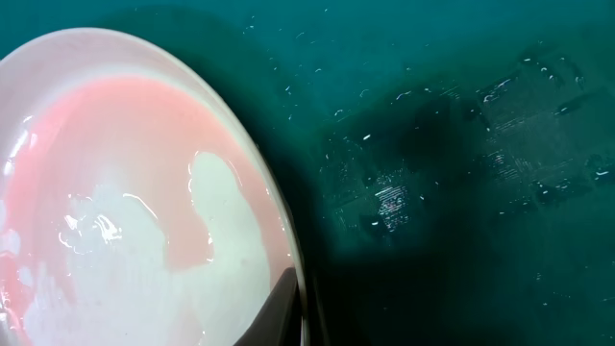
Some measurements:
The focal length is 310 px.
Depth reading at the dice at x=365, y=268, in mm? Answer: No dice in view
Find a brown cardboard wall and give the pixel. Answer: Not found
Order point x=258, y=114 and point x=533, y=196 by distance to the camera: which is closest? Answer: Point x=533, y=196
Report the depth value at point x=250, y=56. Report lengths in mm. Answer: 106 mm
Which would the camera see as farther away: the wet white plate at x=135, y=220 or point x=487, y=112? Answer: The wet white plate at x=135, y=220
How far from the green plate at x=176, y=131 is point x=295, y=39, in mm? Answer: Green plate not visible
